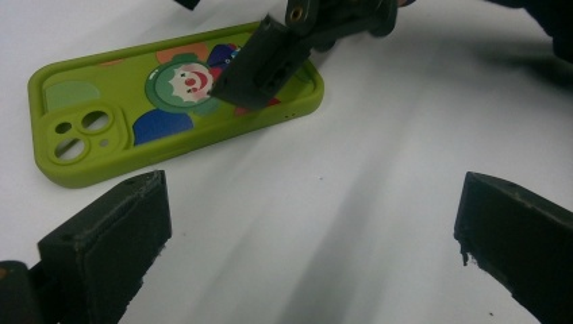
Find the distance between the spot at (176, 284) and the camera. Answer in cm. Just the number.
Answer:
12.5
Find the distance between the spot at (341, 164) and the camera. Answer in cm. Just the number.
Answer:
16.2
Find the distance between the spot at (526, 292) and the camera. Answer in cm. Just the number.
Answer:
6.8
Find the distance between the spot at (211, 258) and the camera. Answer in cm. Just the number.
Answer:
13.1
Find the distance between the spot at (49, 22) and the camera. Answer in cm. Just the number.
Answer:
19.4
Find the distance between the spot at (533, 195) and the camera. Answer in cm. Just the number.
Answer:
7.1
